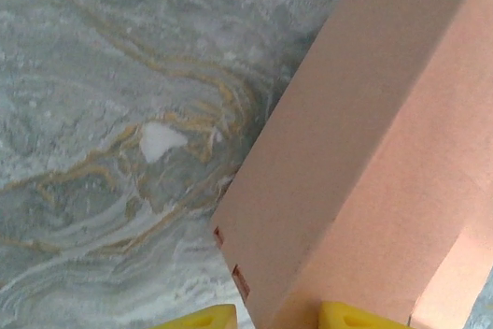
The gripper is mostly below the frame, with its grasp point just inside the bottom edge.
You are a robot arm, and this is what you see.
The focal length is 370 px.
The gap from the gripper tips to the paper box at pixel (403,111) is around 6.4 centimeters.
